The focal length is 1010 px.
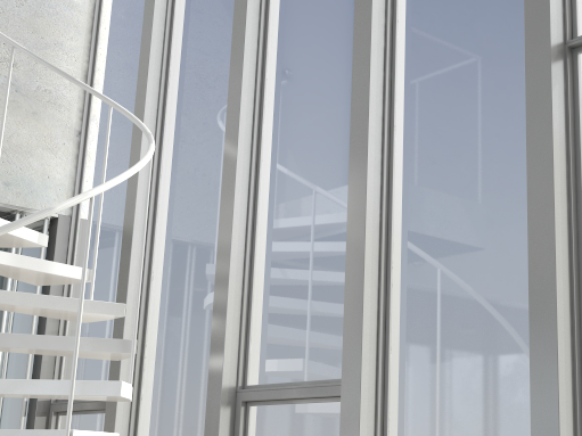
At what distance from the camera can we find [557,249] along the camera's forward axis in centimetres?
315

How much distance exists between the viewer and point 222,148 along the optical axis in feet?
16.6

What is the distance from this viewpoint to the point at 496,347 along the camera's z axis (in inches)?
135

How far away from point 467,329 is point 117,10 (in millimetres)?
3657

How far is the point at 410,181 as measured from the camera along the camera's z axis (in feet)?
12.8

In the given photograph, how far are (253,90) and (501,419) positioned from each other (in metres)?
2.16

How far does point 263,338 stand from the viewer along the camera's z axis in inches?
177

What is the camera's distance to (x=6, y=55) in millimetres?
6104

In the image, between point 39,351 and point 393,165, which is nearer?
point 393,165

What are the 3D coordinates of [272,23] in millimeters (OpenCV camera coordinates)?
(-87, -946, 4909)

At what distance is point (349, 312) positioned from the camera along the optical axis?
153 inches

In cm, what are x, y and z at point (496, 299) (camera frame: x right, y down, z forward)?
(71, 28, 346)

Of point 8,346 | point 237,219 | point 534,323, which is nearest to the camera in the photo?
point 534,323

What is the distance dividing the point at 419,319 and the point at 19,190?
10.2ft

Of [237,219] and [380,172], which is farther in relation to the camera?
[237,219]

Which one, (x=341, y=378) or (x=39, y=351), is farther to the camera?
(x=39, y=351)

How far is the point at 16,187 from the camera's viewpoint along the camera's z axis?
6.01m

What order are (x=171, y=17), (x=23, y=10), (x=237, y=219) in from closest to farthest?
1. (x=237, y=219)
2. (x=171, y=17)
3. (x=23, y=10)

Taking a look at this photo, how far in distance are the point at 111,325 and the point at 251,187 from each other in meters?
1.39

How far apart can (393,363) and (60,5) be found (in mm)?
3649

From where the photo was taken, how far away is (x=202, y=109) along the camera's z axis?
529 cm

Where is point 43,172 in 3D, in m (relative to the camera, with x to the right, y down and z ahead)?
(-1.45, -0.27, 6.13)

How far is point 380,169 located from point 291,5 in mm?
1205
